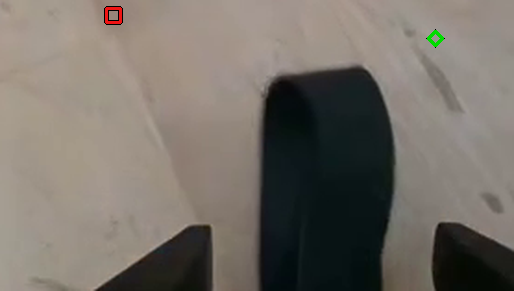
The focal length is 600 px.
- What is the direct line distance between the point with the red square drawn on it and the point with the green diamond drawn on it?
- around 0.074 m
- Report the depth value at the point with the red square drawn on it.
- around 0.141 m
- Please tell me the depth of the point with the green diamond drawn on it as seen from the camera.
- around 0.132 m
